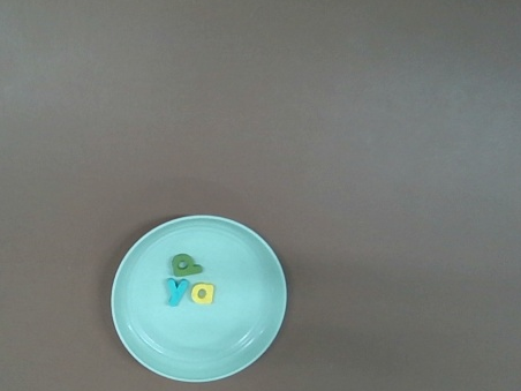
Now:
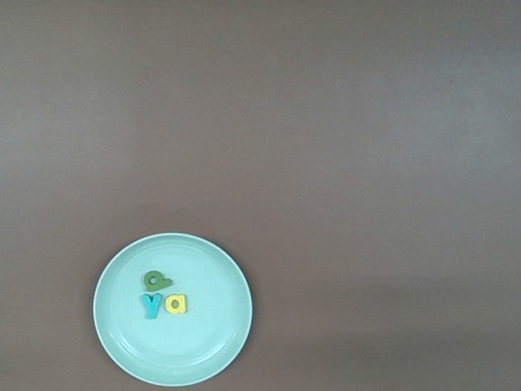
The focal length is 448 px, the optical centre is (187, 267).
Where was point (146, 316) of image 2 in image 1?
[169, 303]
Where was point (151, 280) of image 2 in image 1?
[180, 264]
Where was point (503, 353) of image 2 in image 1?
[511, 382]
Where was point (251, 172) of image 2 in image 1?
[311, 161]
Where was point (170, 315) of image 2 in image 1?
[194, 305]
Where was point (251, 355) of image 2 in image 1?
[271, 356]
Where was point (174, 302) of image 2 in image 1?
[201, 292]
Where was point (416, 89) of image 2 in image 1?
[496, 102]
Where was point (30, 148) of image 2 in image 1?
[63, 87]
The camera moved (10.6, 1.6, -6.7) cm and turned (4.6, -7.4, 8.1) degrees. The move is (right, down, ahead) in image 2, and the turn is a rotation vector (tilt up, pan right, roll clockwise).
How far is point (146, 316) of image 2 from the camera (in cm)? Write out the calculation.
Same point in image 1: (169, 303)
Lens distortion: small
With the camera's turn undone = (169, 303) rotated by (-4.6, 7.4, -8.1) degrees = (235, 338)
Disparity in x = 235 - 146 = 89 px
Pixels from centre = 235 - 187 = 48 px
Depth = (focal length * move right - pixels from centre * move ahead) / disparity = (448 * 10.6 - 48 * (-6.7)) / 89 = (4748.8 - (-321.6)) / 89 = 5070.4 / 89 = 57.0 cm
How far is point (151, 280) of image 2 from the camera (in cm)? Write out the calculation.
Same point in image 1: (180, 264)
Lens distortion: small
With the camera's turn undone = (180, 264) rotated by (-4.6, 7.4, -8.1) degrees = (240, 297)
Disparity in x = 240 - 151 = 89 px
Pixels from centre = 240 - 187 = 53 px
Depth = (focal length * move right - pixels from centre * move ahead) / disparity = (448 * 10.6 - 53 * (-6.7)) / 89 = (4748.8 - (-355.1)) / 89 = 5103.9 / 89 = 57.3 cm
